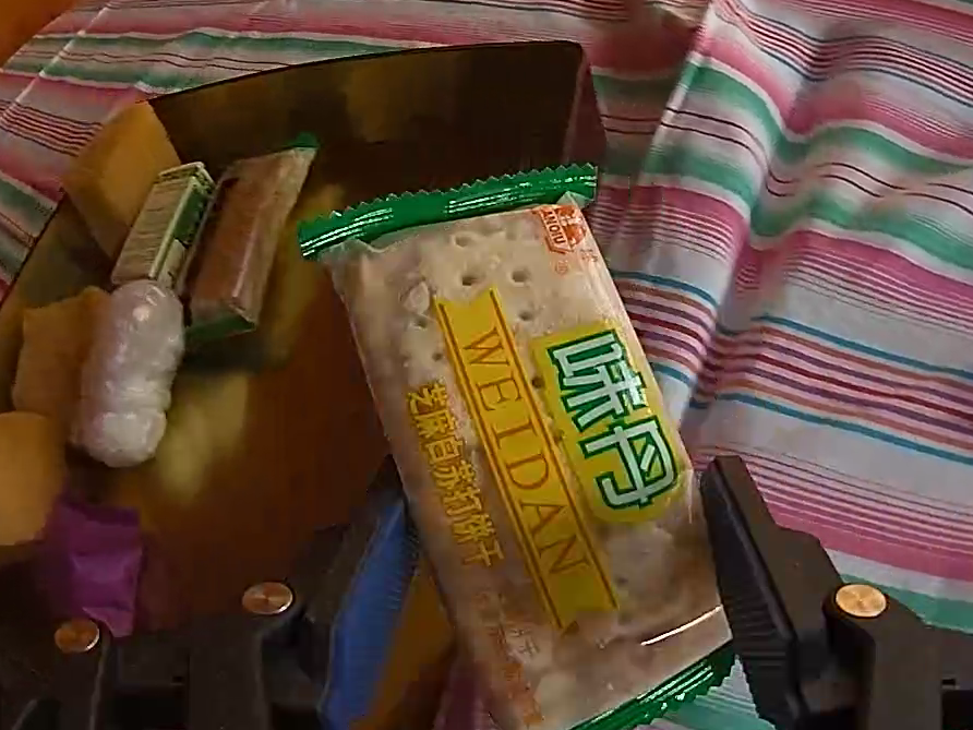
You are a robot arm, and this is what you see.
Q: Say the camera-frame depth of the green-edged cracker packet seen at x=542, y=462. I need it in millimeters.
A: Around 105 mm.
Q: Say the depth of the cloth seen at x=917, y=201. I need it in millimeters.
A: Around 232 mm.
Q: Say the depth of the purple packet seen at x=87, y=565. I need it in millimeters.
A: Around 181 mm.
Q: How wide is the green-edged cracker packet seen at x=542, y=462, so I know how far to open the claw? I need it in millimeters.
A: Around 45 mm.
